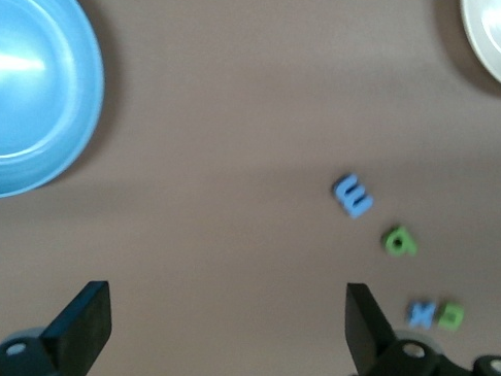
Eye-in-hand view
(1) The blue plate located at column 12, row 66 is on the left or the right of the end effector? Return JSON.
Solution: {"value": "left"}
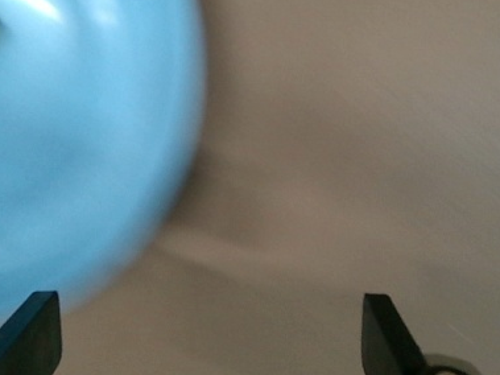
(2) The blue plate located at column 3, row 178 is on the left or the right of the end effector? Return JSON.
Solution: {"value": "left"}
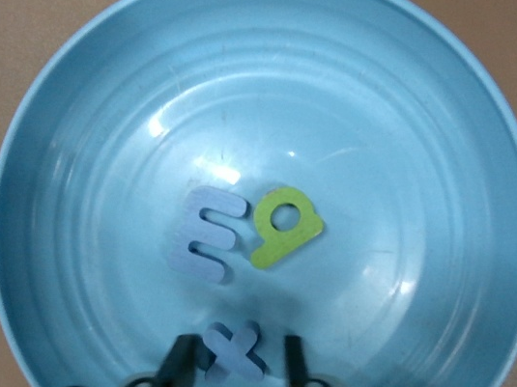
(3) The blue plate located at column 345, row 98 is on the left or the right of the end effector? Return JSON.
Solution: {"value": "right"}
